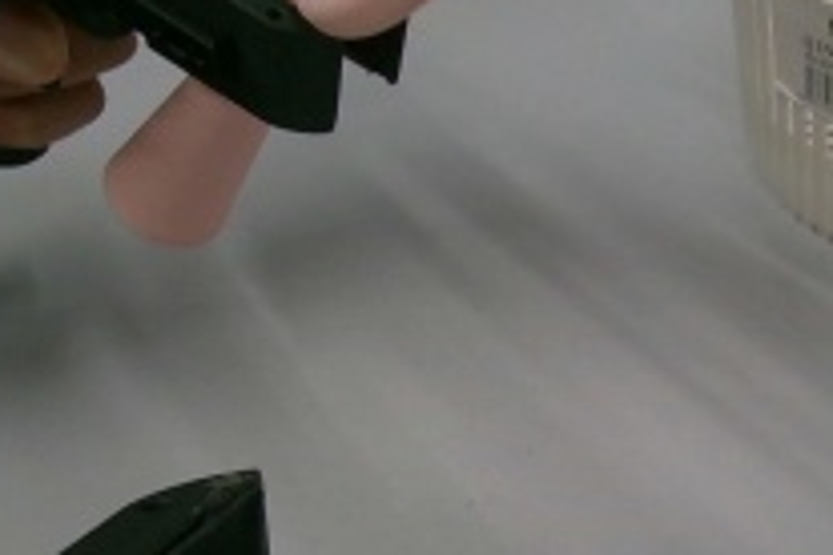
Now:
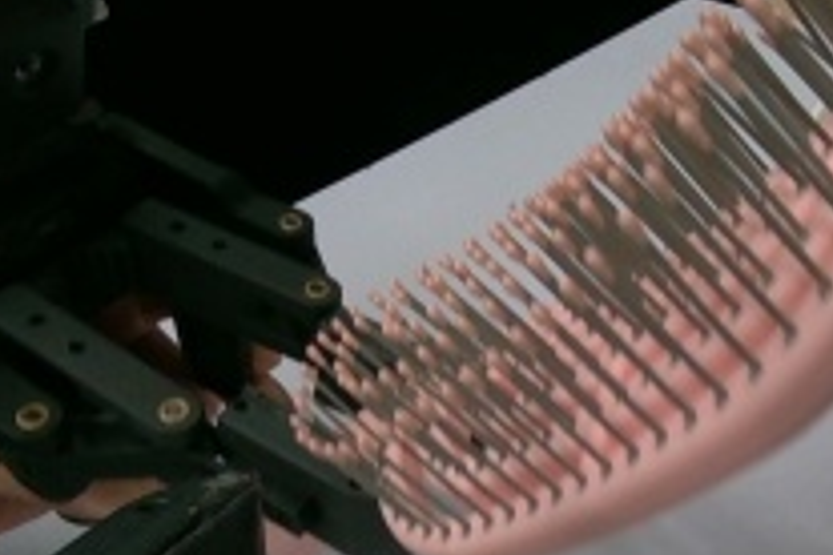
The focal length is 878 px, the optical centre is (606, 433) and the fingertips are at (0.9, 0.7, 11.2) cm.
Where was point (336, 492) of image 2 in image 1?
[254, 23]
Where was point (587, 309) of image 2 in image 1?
out of view
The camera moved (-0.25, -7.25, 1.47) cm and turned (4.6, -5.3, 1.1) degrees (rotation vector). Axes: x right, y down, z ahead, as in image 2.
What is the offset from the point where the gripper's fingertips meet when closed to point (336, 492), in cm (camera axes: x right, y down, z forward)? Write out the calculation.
Same point in image 1: (254, 23)
Lens distortion: small
With the camera's turn undone = (254, 23) rotated by (-4.6, 5.3, -1.1) degrees = (348, 123)
Parallax in y = 123 - 492 = -369 px
Pixels from centre = 123 - 433 = -310 px
Depth = (focal length * move down - pixels from centre * move ahead) / parallax = (878 * (-7.25) - (-310) * 1.47) / (-369) = (-6365.5 - (-455.7)) / (-369) = -5909.8 / (-369) = 16.0 cm
Right of the camera = (x - centre x) * depth / focal length = (336 - 606) * 16.0 / 878 = -4.9 cm
Down from the camera = (y - centre y) * depth / focal length = (492 - 433) * 16.0 / 878 = 1.1 cm
From the fingertips = (right, down, depth) - fingertips = (-4.9, 1.1, 16.0) - (0.9, 0.7, 11.2) = (-5.8, 0.4, 4.8) cm
Between the fingers? no
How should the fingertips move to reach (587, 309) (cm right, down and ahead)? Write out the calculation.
Same point in image 1: out of view, so can't triangulate
Depth ≈ 11.1 cm
Right of the camera = (x - centre x) * depth / focal length = (587 - 606) * 11.1 / 878 = -0.2 cm
Down from the camera = (y - centre y) * depth / focal length = (309 - 433) * 11.1 / 878 = -1.6 cm
From the fingertips = (right, down, depth) - fingertips = (-0.2, -1.6, 11.1) - (0.9, 0.7, 11.2) = (-1.1, -2.3, -0.1) cm
Between the fingers? no
